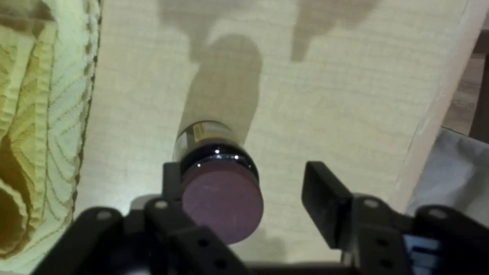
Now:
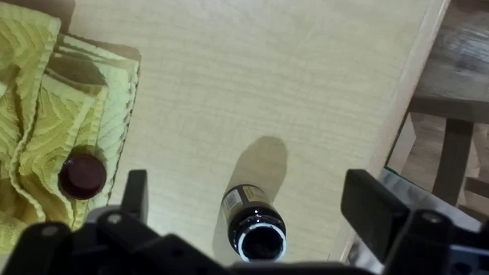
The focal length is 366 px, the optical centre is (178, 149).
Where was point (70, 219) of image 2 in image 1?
[23, 217]
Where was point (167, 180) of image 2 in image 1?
[154, 153]
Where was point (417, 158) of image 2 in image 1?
hidden
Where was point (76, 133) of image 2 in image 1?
[16, 95]
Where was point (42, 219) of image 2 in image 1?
out of view
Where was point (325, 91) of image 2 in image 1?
[370, 12]
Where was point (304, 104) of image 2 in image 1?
[339, 32]
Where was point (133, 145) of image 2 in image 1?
[103, 108]
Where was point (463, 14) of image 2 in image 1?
out of view
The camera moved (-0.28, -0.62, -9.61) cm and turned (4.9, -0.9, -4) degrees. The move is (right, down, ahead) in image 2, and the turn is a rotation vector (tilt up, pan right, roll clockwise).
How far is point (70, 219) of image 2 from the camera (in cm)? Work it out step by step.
Same point in image 1: (23, 217)
Lens distortion: small
With the camera's turn undone = (23, 217) rotated by (-4.9, 0.9, 4) degrees = (21, 238)
Shift in x = 21 − 70 = -49 px
Pixels from centre = 21 − 178 = -157 px
Depth = (focal length × move right − pixels from centre × move ahead) / shift = (366 × (-0.28) − (-157) × (-9.61)) / (-49) = (-102.48 − 1508.77) / (-49) = -1611.25 / (-49) = 32.9 cm
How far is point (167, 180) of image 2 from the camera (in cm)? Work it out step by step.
Same point in image 1: (154, 153)
Lens distortion: small
With the camera's turn undone = (154, 153) rotated by (-4.9, 0.9, 4) degrees = (158, 183)
Shift in x = 158 − 167 = -9 px, too small to triangulate
Depth ≈ 35.5 cm
